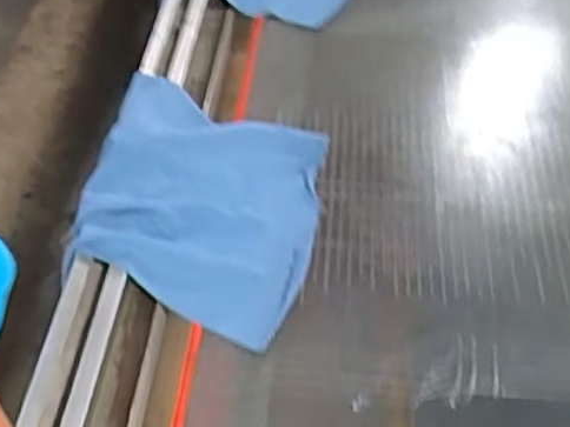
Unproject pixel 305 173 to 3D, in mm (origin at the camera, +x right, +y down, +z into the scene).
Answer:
(19, -40, 804)

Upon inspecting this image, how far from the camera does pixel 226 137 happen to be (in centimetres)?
82.0

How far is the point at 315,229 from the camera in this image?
0.761 meters

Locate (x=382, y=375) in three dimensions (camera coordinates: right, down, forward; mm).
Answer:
(75, 129, 643)

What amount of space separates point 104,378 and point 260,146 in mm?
296

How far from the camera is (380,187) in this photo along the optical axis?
79.9 centimetres

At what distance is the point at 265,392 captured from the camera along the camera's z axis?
634mm

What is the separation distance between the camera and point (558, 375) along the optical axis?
0.650m

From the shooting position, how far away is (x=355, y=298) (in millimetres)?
700

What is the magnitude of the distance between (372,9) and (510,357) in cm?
53.8

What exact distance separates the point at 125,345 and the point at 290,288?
152 mm

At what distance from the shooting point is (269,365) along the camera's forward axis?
2.135 ft

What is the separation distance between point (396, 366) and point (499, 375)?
0.080 m

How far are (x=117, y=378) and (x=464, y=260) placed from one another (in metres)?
0.324

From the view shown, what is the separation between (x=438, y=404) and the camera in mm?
630

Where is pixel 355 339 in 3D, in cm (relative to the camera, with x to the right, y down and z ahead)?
(5.6, 10.4, 66.4)

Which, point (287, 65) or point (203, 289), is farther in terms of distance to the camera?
point (287, 65)

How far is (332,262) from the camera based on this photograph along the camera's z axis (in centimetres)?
72.9

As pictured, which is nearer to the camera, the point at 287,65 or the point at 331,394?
the point at 331,394

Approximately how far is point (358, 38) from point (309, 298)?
430mm
